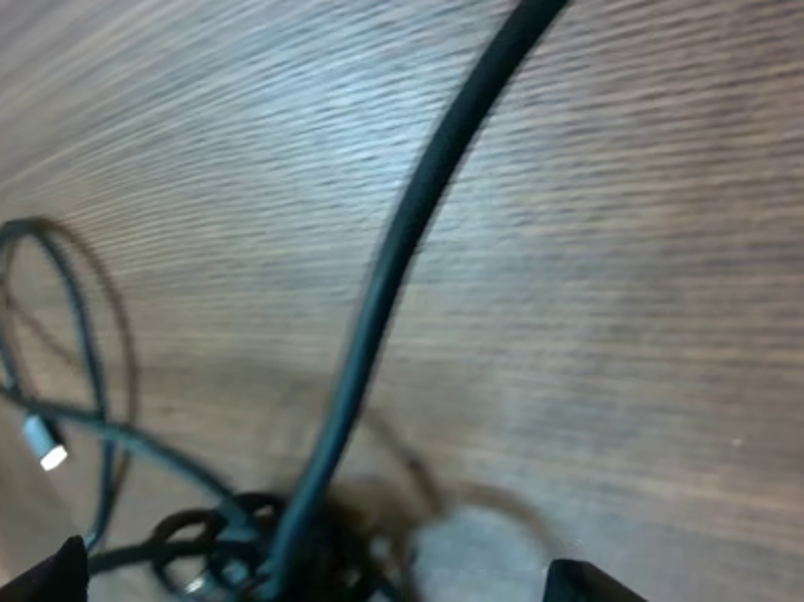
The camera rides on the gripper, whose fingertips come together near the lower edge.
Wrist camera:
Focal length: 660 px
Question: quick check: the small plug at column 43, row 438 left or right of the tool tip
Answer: Left.

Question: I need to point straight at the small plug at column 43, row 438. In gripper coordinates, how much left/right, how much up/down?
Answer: Left: 14.1 centimeters, then down: 10.5 centimeters.

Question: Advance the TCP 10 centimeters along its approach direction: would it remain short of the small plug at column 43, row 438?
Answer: yes

